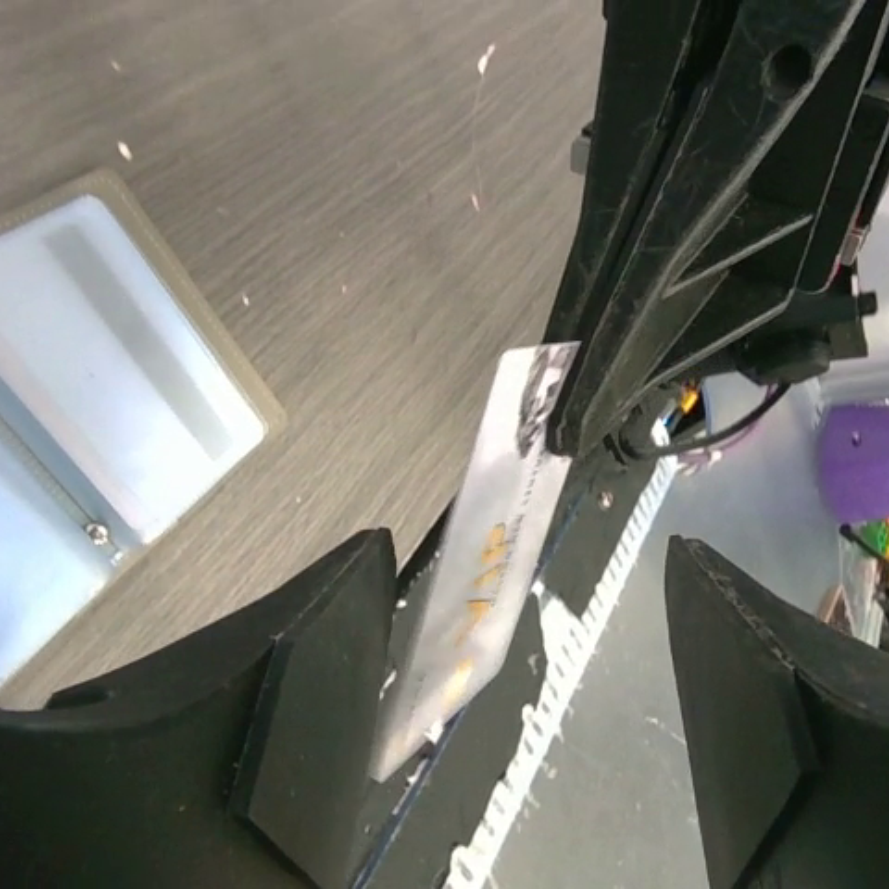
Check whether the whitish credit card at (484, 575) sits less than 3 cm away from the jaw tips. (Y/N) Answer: Y
